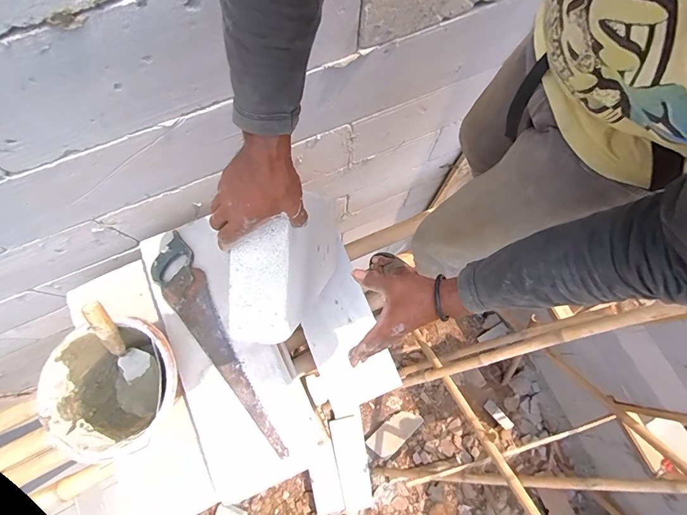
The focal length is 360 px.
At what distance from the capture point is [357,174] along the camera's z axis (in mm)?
1122

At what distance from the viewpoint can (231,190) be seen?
389 millimetres

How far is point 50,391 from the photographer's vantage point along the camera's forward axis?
699 millimetres

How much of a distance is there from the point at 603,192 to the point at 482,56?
0.56m

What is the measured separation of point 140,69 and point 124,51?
0.03 metres

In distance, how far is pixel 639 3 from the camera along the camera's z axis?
173 millimetres

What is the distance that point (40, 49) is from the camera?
0.42m

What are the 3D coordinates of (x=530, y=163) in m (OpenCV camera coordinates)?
(0.240, -0.121, 0.460)

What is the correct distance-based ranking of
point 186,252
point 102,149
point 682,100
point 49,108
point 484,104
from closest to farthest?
point 682,100 → point 49,108 → point 102,149 → point 484,104 → point 186,252

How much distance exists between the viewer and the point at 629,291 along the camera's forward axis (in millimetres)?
314

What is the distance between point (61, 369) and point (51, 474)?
0.56 meters

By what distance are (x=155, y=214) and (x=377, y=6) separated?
25.48 inches

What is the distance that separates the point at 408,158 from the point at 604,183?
816 mm

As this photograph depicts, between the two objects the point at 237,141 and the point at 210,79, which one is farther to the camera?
the point at 237,141

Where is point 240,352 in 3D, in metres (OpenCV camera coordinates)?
(-0.227, 0.209, 0.787)

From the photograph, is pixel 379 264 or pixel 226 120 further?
pixel 379 264

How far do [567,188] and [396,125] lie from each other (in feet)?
1.95

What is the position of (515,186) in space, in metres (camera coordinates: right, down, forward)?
(0.227, -0.093, 0.473)

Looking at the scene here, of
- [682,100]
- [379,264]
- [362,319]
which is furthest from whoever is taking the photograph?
[379,264]

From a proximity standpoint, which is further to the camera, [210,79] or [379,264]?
[379,264]

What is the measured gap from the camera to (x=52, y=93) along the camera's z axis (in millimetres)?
471

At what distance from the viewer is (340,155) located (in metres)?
0.96

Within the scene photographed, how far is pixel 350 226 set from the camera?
1617 millimetres
